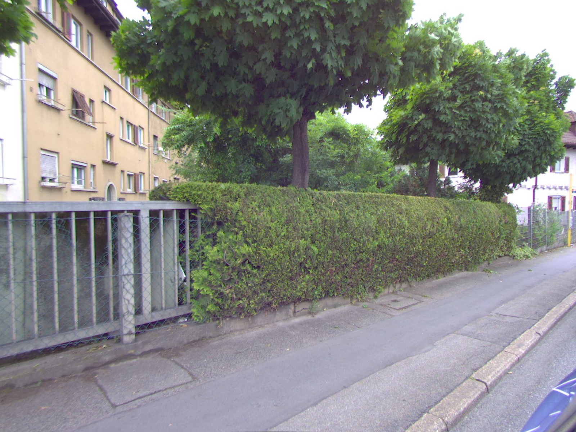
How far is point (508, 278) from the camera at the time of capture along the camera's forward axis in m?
7.56

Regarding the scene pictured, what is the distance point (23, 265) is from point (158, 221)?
3.69ft

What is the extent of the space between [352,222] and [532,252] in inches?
387

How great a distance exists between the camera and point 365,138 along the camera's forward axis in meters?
12.5

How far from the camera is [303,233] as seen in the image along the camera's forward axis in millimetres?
4410

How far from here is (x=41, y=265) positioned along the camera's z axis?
283 cm

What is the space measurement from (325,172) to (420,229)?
5371 millimetres

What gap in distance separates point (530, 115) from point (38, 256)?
11.1m

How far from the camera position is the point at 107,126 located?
59.4 feet

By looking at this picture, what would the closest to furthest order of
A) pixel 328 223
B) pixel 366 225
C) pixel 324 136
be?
pixel 328 223, pixel 366 225, pixel 324 136

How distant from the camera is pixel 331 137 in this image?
36.9ft

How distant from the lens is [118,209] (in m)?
3.18

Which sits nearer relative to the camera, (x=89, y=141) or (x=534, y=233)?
(x=534, y=233)

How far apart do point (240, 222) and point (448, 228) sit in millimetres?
5067

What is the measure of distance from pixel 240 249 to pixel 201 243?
0.40 m

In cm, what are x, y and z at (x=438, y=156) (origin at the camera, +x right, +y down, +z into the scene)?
(311, -118, 747)

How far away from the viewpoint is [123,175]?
20.5 meters

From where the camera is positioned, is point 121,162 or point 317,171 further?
point 121,162

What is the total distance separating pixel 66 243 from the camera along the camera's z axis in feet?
9.66

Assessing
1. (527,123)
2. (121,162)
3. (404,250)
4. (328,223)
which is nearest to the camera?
(328,223)

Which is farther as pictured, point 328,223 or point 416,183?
point 416,183

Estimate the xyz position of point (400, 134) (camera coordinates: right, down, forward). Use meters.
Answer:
(2.31, -1.61, 7.39)

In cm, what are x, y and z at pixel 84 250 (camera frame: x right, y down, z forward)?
(-175, 28, 303)
